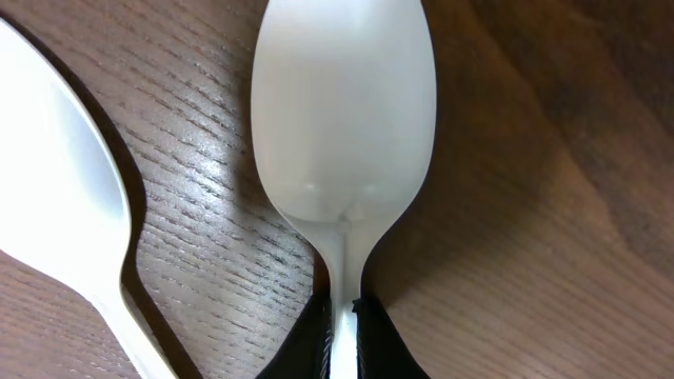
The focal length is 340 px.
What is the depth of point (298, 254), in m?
0.087
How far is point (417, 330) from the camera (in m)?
0.101
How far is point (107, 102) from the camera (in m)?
0.069
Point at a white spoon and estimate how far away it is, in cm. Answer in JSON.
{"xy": [342, 110], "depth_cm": 6.8}
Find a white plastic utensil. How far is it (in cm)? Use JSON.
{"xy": [64, 203], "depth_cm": 7.6}
